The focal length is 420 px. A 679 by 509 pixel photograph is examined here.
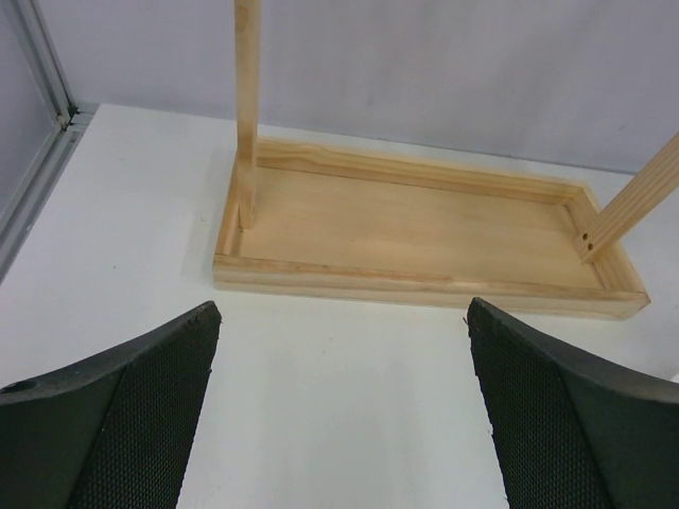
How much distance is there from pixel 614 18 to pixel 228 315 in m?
0.70

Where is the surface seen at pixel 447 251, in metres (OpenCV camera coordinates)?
(0.147, -0.006, 0.601)

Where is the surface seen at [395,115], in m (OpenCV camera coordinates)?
(0.087, -0.248, 0.728)

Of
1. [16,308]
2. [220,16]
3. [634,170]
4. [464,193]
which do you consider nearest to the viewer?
[16,308]

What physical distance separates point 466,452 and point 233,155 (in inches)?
20.36

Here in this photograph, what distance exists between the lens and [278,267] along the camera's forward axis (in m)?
0.47

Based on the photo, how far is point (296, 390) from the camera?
44.3cm

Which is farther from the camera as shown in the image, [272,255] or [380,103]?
[380,103]

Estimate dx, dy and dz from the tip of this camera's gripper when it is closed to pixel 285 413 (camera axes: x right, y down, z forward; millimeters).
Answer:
(-60, 143, 278)

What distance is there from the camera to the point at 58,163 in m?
0.59

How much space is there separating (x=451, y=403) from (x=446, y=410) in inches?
0.46

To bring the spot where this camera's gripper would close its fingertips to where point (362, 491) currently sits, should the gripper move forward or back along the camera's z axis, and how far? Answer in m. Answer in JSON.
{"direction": "forward", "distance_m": 0.247}

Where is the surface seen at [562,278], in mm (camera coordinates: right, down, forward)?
(322, 33, 613)

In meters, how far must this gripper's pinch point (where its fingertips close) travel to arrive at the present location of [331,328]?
0.35

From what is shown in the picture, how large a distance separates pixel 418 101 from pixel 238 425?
0.58 meters

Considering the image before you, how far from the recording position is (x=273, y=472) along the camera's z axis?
392 millimetres

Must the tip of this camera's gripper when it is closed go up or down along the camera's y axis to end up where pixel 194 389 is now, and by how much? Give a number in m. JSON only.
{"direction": "down", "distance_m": 0.022}

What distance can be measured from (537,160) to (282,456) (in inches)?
28.47

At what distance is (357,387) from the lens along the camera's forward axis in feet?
1.50

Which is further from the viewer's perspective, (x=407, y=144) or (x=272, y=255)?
(x=407, y=144)

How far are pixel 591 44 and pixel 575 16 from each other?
60mm

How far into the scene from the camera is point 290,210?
1.940ft

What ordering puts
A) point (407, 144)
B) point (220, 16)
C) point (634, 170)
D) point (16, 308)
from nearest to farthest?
1. point (16, 308)
2. point (220, 16)
3. point (407, 144)
4. point (634, 170)

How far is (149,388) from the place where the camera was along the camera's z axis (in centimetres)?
9.7

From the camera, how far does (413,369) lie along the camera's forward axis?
19.05 inches

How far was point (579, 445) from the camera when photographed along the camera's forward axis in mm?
79

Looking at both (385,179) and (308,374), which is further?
(385,179)
